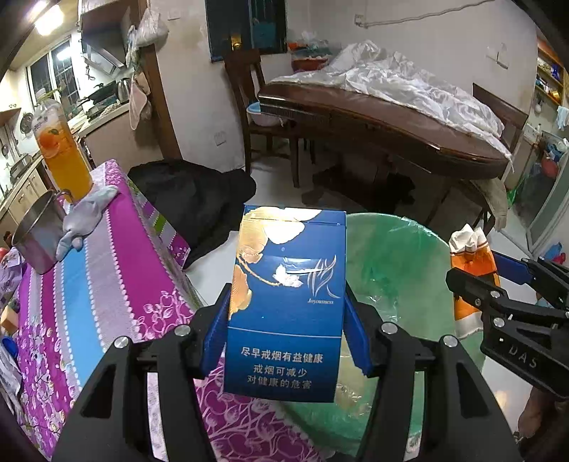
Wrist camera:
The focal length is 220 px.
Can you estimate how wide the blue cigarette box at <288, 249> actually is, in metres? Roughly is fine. 0.05
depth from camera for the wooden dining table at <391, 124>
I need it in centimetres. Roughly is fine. 42
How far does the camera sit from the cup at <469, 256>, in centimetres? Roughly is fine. 12
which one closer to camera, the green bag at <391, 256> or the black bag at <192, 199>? green bag
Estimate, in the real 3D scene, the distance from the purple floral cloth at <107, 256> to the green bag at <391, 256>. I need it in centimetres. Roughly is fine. 40
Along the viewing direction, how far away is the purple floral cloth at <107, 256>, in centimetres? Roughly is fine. 22
